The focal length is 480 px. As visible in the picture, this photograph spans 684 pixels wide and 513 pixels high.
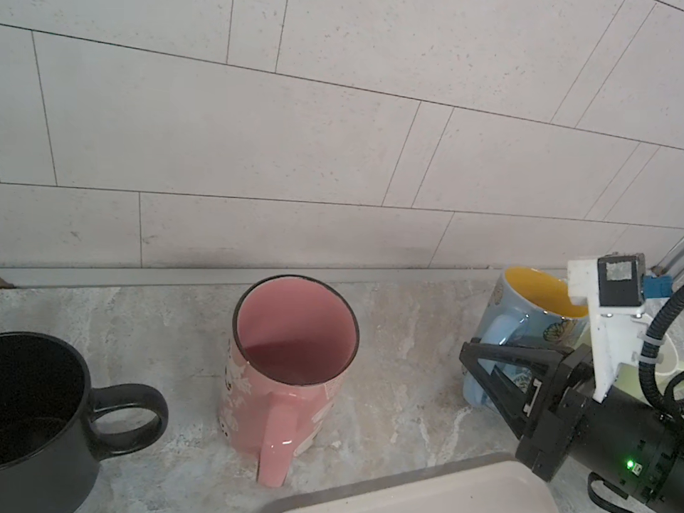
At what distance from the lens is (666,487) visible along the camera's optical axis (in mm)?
258

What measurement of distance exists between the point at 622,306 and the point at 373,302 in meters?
0.258

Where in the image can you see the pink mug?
(290,378)

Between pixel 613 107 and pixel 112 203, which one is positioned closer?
pixel 112 203

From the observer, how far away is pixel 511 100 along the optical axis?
462 mm

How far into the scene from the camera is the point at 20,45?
1.147 feet

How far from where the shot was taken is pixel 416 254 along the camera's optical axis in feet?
1.950

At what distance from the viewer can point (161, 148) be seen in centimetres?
42.4

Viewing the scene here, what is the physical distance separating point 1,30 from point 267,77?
16.9 centimetres

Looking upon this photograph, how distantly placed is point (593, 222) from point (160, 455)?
58.1cm

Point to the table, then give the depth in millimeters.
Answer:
(406, 385), 452 millimeters

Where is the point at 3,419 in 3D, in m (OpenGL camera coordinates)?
(-0.216, -0.099, -0.340)

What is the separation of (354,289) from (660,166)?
43.2cm

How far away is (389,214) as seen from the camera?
1.760 ft

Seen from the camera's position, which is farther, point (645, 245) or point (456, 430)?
point (645, 245)

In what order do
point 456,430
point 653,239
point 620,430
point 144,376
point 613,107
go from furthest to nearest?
point 653,239
point 613,107
point 456,430
point 144,376
point 620,430

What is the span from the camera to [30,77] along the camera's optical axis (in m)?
0.365

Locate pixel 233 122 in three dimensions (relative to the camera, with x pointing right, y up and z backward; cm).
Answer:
(-8.8, 10.6, -42.2)

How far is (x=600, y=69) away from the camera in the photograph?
45.3 centimetres
